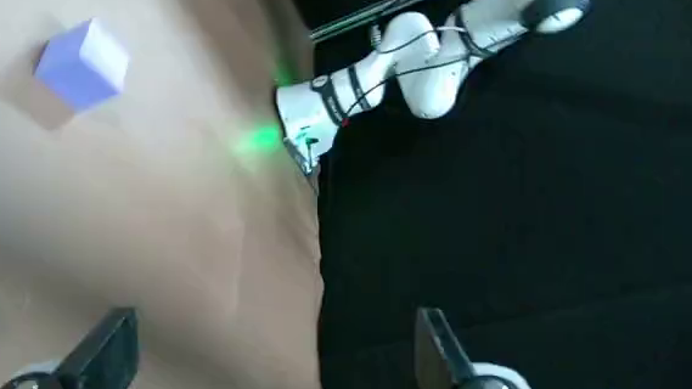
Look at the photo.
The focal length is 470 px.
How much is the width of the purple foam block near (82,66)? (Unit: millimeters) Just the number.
83
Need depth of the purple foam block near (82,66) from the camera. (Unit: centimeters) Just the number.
46
